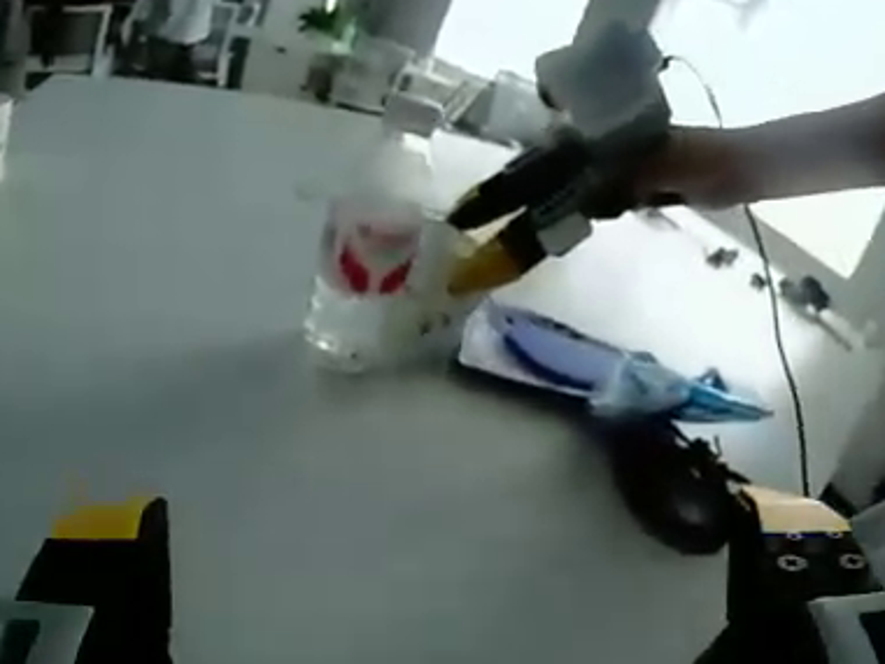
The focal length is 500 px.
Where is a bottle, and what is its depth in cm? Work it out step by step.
Pixel: (373, 224)
Opposite edges: (326, 218), (417, 244)
Apparent size = √((417 − 326)² + (244 − 218)²) = 95 px
True size ≈ 5.6 cm
Depth = focal length × true size / apparent size = 500 × 5.6 / 95 = 29.5 cm
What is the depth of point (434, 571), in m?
0.21
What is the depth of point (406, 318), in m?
0.33
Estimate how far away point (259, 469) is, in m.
0.23
